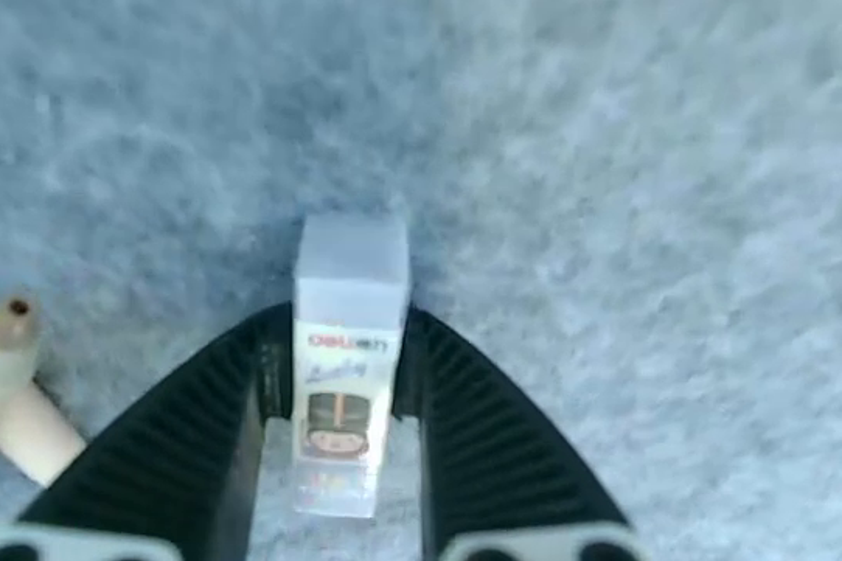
Query: Check whether the width of the small white eraser at pixel (348, 365) is under 0.04 m. Write 1 for yes and 0 for no.
Result: 1
Query: Say the depth of the small white eraser at pixel (348, 365). In metres, please.
Result: The depth is 0.108 m.
